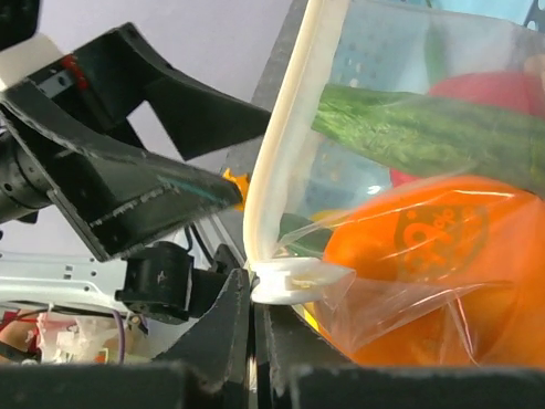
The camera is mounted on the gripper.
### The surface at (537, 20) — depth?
26.2 centimetres.

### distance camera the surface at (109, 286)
52.6 centimetres.

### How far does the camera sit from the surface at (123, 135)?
31.5 centimetres.

